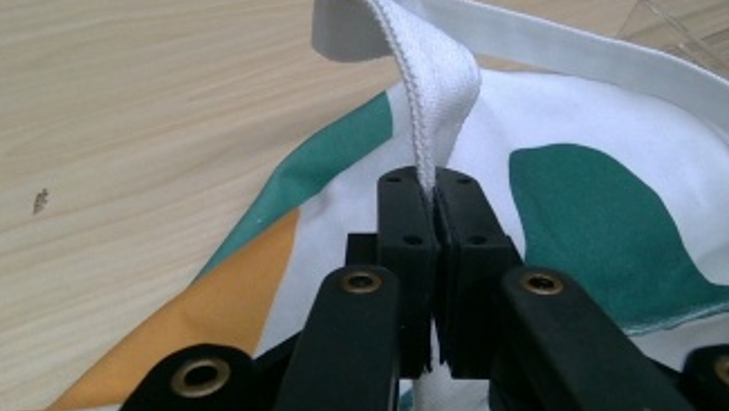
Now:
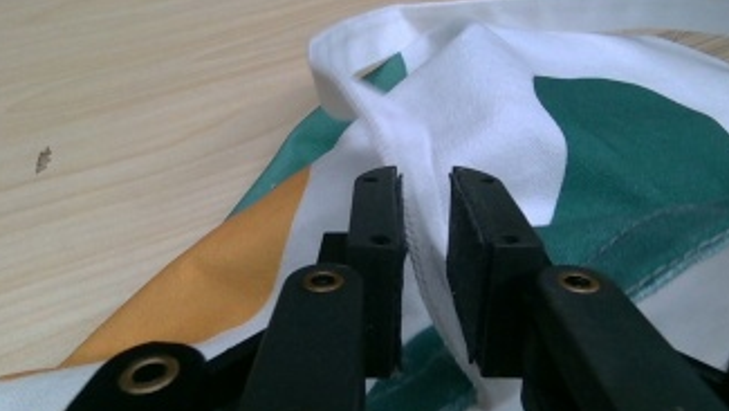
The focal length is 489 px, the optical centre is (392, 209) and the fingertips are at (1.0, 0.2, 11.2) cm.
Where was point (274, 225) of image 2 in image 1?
[273, 255]
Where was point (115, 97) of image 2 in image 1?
[110, 138]
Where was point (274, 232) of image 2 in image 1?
[273, 262]
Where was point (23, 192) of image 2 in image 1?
[21, 232]
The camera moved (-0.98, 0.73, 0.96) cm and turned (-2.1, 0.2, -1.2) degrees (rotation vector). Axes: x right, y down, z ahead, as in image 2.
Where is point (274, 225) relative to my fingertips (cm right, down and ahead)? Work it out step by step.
In image 1: (273, 255)
Lens distortion: small
Without the rotation = (273, 255) rotated by (2.1, -0.2, 1.2) degrees = (271, 234)
Disparity in y = 234 - 225 = 9 px, too small to triangulate
Depth by eye ≈ 20.6 cm
Right of the camera = (x - centre x) * depth / focal length = (274 - 392) * 20.6 / 489 = -5.0 cm
Down from the camera = (y - centre y) * depth / focal length = (225 - 209) * 20.6 / 489 = 0.7 cm
Offset = (right, down, depth) - fingertips = (-5.0, 0.7, 20.6) - (1.0, 0.2, 11.2) = (-6.0, 0.5, 9.4) cm
Between the fingers? no
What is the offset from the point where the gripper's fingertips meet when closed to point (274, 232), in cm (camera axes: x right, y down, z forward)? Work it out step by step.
In image 1: (273, 262)
Lens distortion: small
Without the rotation = (273, 262) rotated by (2.1, -0.2, 1.2) degrees = (271, 241)
Disparity in y = 241 - 232 = 9 px, too small to triangulate
Depth by eye ≈ 20.5 cm
Right of the camera = (x - centre x) * depth / focal length = (274 - 392) * 20.5 / 489 = -4.9 cm
Down from the camera = (y - centre y) * depth / focal length = (232 - 209) * 20.5 / 489 = 1.0 cm
Offset = (right, down, depth) - fingertips = (-4.9, 1.0, 20.5) - (1.0, 0.2, 11.2) = (-5.9, 0.8, 9.3) cm
Between the fingers? no
